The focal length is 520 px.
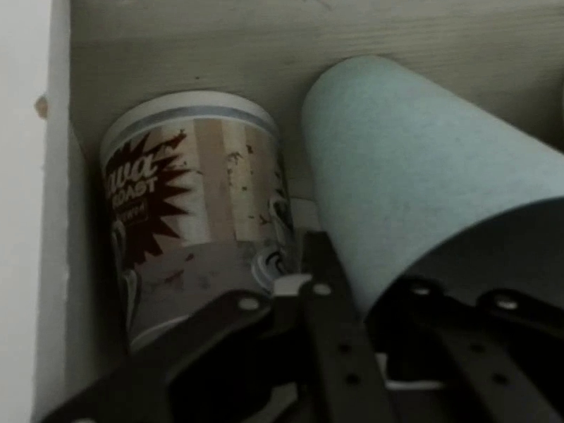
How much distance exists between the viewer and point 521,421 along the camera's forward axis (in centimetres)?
7.9

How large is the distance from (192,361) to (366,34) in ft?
0.555

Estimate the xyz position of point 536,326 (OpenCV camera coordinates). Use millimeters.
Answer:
(54, 25, 115)

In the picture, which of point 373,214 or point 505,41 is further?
point 505,41

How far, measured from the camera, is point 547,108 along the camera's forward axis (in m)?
0.299

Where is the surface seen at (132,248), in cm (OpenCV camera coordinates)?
(-6.0, 1.5, 20.5)

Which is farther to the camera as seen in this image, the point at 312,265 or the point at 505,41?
the point at 505,41

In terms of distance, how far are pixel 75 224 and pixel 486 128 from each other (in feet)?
0.527

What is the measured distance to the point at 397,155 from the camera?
0.489 ft

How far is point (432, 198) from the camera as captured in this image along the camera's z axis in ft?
0.427

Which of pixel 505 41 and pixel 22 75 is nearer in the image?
pixel 22 75

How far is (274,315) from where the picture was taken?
0.406 feet

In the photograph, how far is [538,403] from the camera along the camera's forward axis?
84 millimetres

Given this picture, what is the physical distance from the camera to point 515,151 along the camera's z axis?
0.137m

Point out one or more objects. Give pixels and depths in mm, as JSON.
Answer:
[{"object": "pale blue cup", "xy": [428, 161], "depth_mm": 141}, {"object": "printed mug", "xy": [189, 175], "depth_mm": 207}]

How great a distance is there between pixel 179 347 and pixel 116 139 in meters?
0.147

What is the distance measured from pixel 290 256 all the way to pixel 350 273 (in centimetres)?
7.7

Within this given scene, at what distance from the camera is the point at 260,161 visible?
225 millimetres
